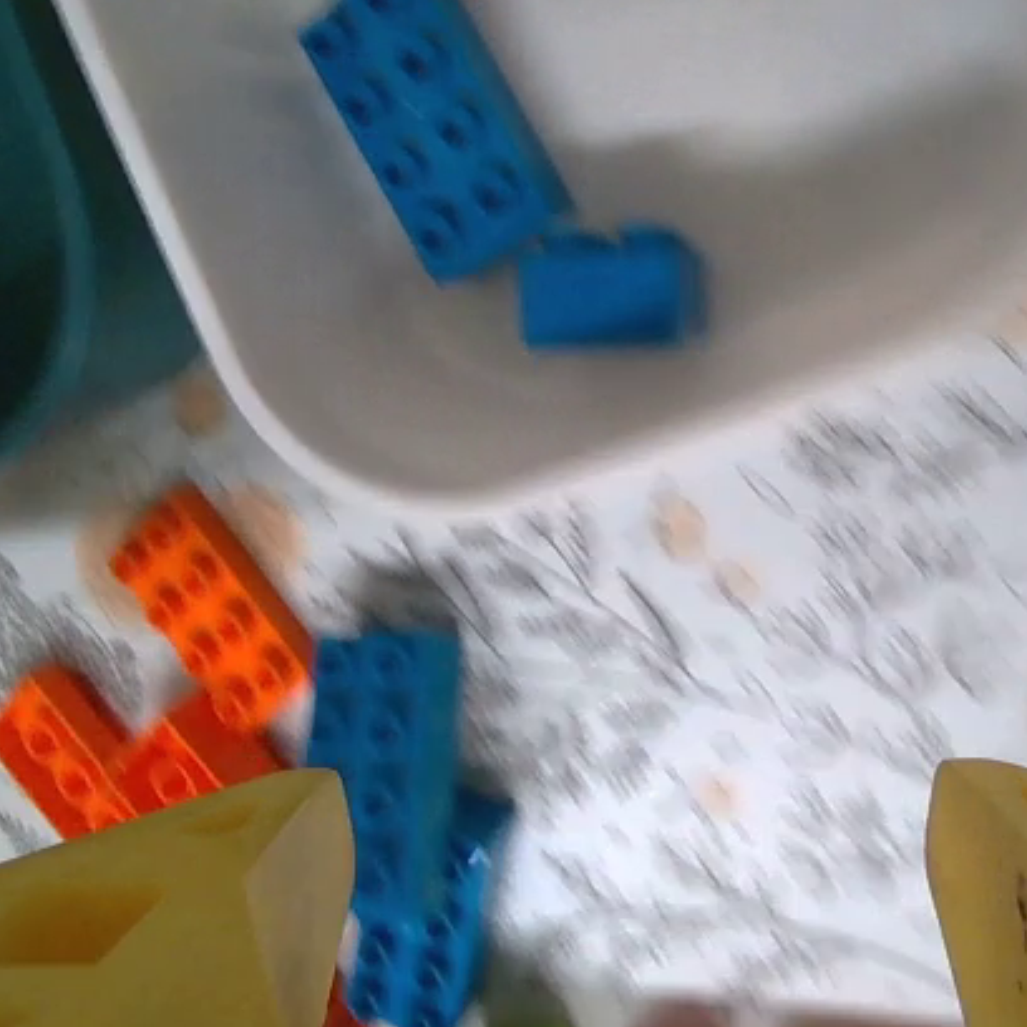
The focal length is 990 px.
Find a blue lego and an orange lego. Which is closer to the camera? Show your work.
Blue lego: pixel (409, 71), depth ≈ 20.6 cm
Orange lego: pixel (197, 580), depth ≈ 25.8 cm
Comparison: 20.6 < 25.8
Answer: blue lego
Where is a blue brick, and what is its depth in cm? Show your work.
Position in the image: (386, 685)
Edges: (373, 908), (388, 631)
Size in pixels = sqrt((388 - 373)^2 + (908 - 631)^2) = 277 px
Physical size ≈ 6.1 cm
Distance = focal length * physical size / size in pixels = 990 * 6.1 / 277 = 21.8 cm
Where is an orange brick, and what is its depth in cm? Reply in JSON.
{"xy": [51, 736], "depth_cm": 28.4}
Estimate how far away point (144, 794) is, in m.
0.266
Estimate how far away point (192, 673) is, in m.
0.263
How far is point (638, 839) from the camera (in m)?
0.248
